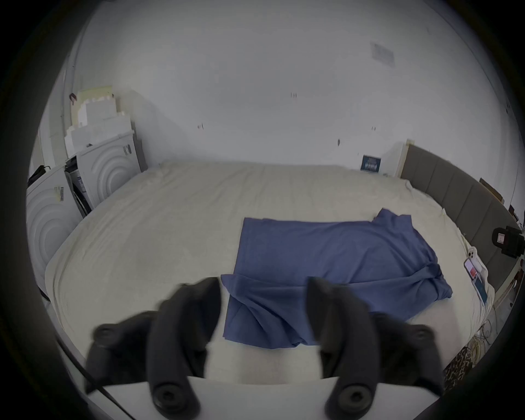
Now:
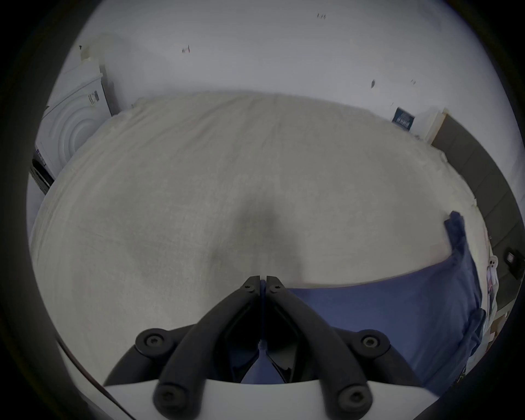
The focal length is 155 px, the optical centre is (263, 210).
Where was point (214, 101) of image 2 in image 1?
[223, 173]
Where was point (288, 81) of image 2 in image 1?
[274, 153]
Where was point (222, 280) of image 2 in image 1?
[228, 257]
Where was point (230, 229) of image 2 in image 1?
[232, 240]
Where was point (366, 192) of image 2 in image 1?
[303, 225]
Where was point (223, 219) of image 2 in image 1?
[230, 237]
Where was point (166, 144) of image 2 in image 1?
[198, 203]
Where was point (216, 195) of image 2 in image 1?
[227, 228]
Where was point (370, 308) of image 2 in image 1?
[293, 271]
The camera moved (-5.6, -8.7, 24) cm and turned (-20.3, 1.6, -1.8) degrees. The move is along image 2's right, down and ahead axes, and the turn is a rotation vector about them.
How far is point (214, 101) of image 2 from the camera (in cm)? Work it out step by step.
In image 1: (223, 173)
Lens distortion: too large to triangulate
Estimated depth ≈ 44.6 cm
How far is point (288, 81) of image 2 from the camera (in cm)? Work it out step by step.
In image 1: (274, 153)
Lens distortion: too large to triangulate
Estimated depth ≈ 59.0 cm
